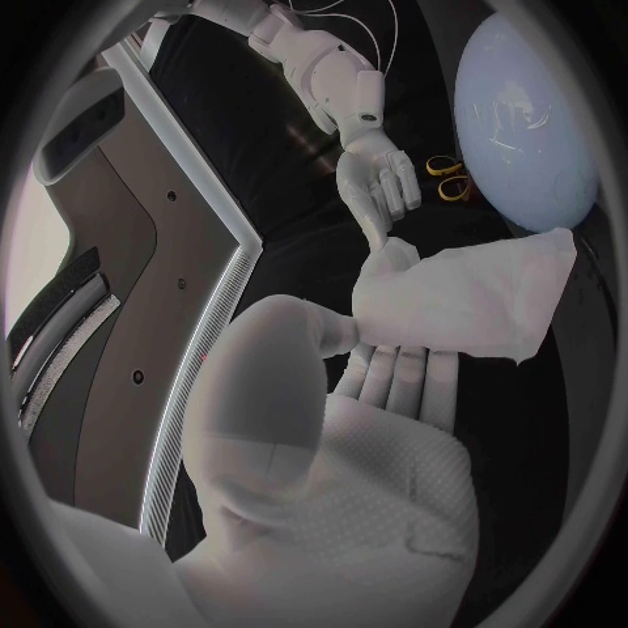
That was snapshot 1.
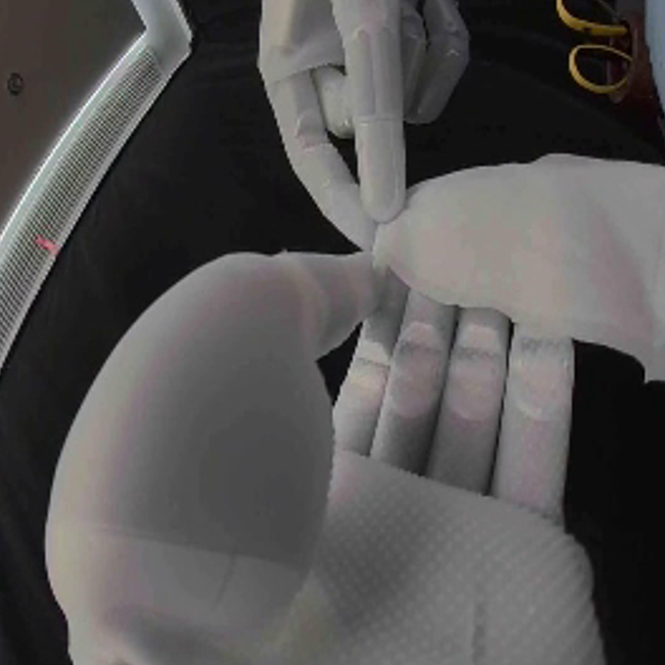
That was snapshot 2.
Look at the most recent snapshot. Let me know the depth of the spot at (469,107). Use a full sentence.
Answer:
The photo places the spot at (469,107) at a depth of 78.5 cm.
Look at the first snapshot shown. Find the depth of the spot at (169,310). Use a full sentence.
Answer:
From where the picture was taken, the spot at (169,310) is about 94.5 cm away.
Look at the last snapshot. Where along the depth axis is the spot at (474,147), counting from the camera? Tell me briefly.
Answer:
The camera depth at the spot at (474,147) is 74.4 cm.
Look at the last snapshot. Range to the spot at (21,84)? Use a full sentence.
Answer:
The distance from the camera to the spot at (21,84) is 70.0 cm.
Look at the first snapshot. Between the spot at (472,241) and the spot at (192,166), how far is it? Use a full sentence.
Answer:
Going straight from the spot at (192,166) to the spot at (472,241) covers 186.4 cm.
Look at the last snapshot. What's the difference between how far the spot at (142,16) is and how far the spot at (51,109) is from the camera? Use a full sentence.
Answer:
The range offset of the spot at (142,16) beyond the spot at (51,109) is 18.3 cm.
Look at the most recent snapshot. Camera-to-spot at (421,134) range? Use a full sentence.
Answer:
From the lens, the spot at (421,134) is about 78.7 cm away.
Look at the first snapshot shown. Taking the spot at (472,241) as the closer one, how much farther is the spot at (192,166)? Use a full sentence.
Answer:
Compared with the spot at (472,241), the spot at (192,166) is farther from the lens by 49.8 cm.
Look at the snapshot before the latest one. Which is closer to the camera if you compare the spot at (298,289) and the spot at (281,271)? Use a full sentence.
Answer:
The spot at (298,289) and the spot at (281,271) differ in depth, and the closer of them is the spot at (298,289).
